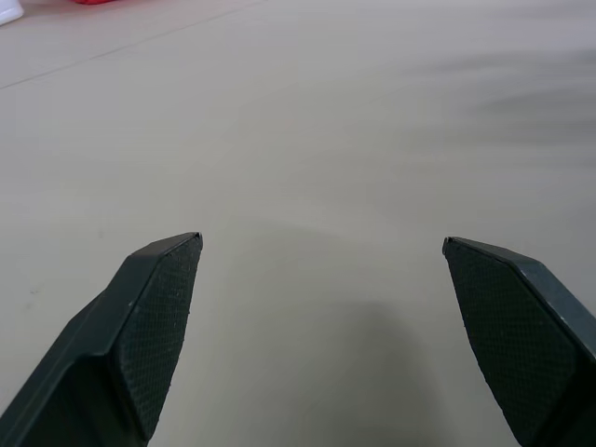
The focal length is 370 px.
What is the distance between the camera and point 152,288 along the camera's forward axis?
6.7cm

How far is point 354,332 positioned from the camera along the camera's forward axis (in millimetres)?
88

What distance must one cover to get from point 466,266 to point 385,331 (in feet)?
0.08

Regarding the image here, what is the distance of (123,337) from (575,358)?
7.1 centimetres

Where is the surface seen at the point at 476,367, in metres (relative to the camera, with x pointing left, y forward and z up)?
(-0.042, 0.086, -0.034)

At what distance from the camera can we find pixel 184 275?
0.281 feet

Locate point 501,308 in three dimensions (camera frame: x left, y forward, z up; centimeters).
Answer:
(-4.1, 7.4, -1.7)

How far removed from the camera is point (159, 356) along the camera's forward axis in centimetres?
7.0

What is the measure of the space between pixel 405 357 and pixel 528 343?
0.03 meters

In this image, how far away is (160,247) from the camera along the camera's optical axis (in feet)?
0.27

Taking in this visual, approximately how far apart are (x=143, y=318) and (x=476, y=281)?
0.07 meters

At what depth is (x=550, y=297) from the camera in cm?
6.4

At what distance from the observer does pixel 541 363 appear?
63mm

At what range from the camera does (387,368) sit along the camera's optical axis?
8.1 centimetres

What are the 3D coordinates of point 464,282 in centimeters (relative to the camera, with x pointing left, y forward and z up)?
(-4.0, 8.9, -1.4)

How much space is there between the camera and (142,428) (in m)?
0.06
